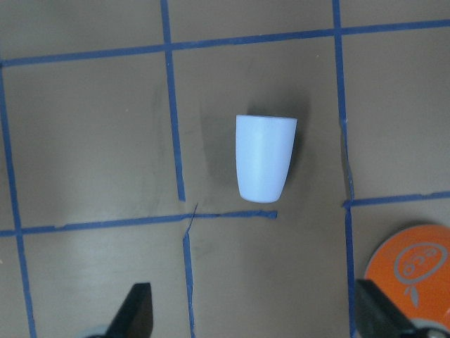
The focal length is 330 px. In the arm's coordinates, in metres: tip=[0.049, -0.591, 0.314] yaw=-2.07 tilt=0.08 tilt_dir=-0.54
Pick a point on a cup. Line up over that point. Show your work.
Cup: at (264, 158)
Going straight down, the gripper lands at: (236, 205)
Offset right in the image ≈ 0.035 m
Offset up in the image ≈ 0.066 m
Image right, in the arm's axes = (cos(yaw), sin(yaw)) = (cos(-2.07), sin(-2.07)) = (-0.479, -0.878)
Image up, in the arm's axes = (-sin(yaw), cos(yaw)) = (0.878, -0.479)
Move = offset right × image right + offset up × image up = 0.035 × (-0.479, -0.878) + 0.066 × (0.878, -0.479) = (0.041, -0.062) m
Goal = tip + move = (0.049, -0.591) + (0.041, -0.062) = (0.090, -0.653) m
Length of the move = √(0.041² + (-0.062)²) = 0.074 m
Lined up before moving (within 0.02 m)? 0.074 ≥ 0.02, so no
